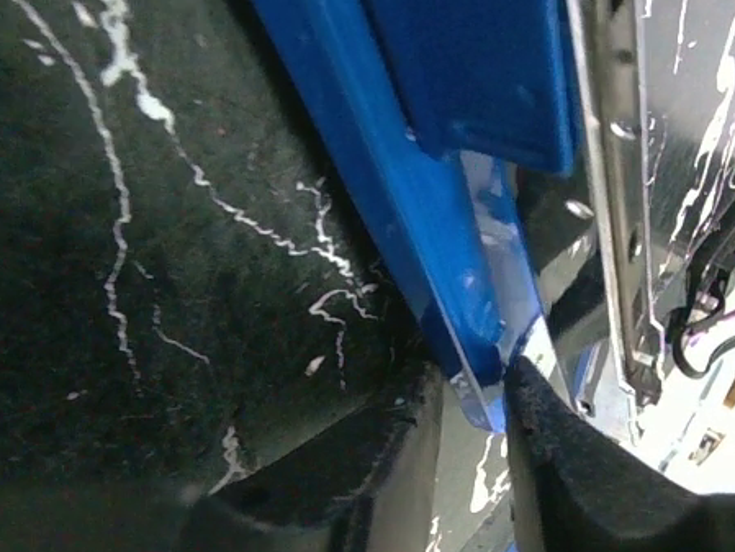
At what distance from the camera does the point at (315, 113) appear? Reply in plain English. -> The point at (315, 113) lies at roughly 86 mm from the camera.
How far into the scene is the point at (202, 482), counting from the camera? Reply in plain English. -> The distance between the lens and the point at (202, 482) is 110 mm.
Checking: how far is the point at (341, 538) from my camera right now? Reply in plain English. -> From the viewpoint of this photo, the point at (341, 538) is 75 mm away.
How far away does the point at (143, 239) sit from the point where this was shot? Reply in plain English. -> From the lens, the point at (143, 239) is about 82 mm away.
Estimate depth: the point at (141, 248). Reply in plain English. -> The point at (141, 248) sits 82 mm from the camera.
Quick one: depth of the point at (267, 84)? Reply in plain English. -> From the lens, the point at (267, 84) is about 85 mm away.
